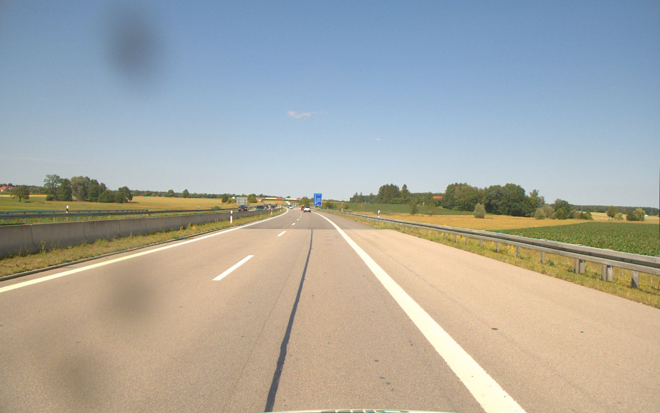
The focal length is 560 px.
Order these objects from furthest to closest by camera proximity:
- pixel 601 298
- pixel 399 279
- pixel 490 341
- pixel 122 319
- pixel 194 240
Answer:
pixel 194 240
pixel 399 279
pixel 601 298
pixel 122 319
pixel 490 341

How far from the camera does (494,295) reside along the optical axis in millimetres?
10003

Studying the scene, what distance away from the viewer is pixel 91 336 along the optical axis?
6.69 m

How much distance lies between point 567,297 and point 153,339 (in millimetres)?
7066

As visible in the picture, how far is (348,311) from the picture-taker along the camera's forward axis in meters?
8.36

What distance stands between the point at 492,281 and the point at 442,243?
41.0 feet

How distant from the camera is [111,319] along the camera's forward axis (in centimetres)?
760

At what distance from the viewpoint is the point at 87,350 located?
600cm

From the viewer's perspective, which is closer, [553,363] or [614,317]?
[553,363]

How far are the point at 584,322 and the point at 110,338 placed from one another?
6.22m

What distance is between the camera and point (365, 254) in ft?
60.8

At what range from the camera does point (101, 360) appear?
220 inches

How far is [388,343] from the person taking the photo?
6.34 m

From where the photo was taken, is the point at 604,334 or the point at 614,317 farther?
the point at 614,317

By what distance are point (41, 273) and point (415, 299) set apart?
30.5 feet

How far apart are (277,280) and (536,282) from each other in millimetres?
5553

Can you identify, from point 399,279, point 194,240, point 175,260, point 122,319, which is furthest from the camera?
point 194,240

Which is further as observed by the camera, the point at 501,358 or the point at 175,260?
the point at 175,260

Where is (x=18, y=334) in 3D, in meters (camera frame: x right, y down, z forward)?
(-3.84, 1.51, 6.72)

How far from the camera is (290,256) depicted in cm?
1777

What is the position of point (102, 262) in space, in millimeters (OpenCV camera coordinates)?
(-6705, 1614, 15988)

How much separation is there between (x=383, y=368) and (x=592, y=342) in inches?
108

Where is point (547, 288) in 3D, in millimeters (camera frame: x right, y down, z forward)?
(4151, 1590, 10884)
